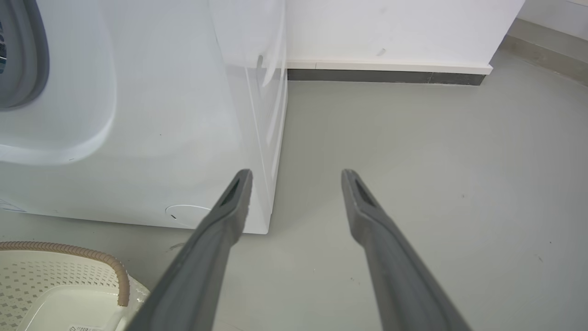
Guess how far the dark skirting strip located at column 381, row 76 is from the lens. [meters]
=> 0.768 m
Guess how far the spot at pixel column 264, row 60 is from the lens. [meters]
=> 0.325 m
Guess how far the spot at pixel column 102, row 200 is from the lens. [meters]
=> 0.363 m
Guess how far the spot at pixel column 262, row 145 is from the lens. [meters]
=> 0.317 m
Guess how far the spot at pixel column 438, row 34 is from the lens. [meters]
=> 0.649 m
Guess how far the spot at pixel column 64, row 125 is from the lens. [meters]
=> 0.255 m
